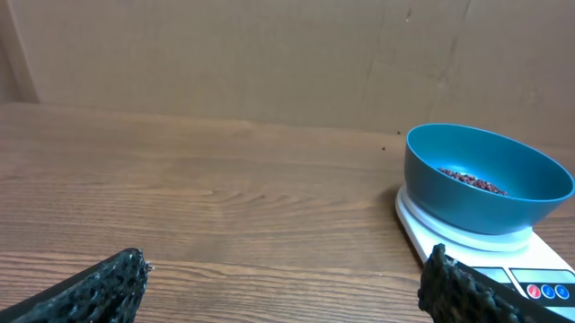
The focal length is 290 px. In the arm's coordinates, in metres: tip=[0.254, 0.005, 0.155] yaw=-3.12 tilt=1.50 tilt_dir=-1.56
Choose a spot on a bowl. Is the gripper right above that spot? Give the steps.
Bowl: pixel (486, 194)
Where the gripper would land: below the image
Offset right in the image: about 0.189 m
Offset up in the image: about 0.148 m
Image right, in the arm's axes = (cos(yaw), sin(yaw)) = (cos(-3.12), sin(-3.12)) = (-1.000, -0.022)
Image up, in the arm's axes = (-sin(yaw), cos(yaw)) = (0.022, -1.000)
Move = offset right * image right + offset up * image up = 0.189 * (-1.000, -0.022) + 0.148 * (0.022, -1.000) = (-0.186, -0.152) m
Target = tip + move = (0.254, 0.005) + (-0.186, -0.152) = (0.068, -0.147) m
Length of the move = sqrt((-0.186)^2 + (-0.152)^2) = 0.240 m
Lined up (within 0.02 m)? 0.240 >= 0.02, so no
